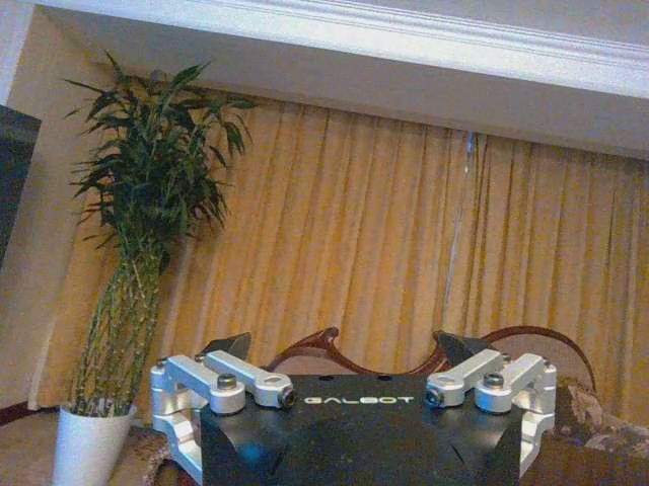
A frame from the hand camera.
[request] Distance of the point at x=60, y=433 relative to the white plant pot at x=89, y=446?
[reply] ~5.4 inches
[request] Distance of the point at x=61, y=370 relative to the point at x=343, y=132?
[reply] ~95.6 inches
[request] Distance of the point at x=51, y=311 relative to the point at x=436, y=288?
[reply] ~98.5 inches
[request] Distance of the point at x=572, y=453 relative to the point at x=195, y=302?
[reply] ~88.6 inches
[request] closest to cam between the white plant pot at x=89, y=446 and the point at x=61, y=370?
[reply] The white plant pot at x=89, y=446 is the nearer one.
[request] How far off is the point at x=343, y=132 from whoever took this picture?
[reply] Around 108.9 inches.
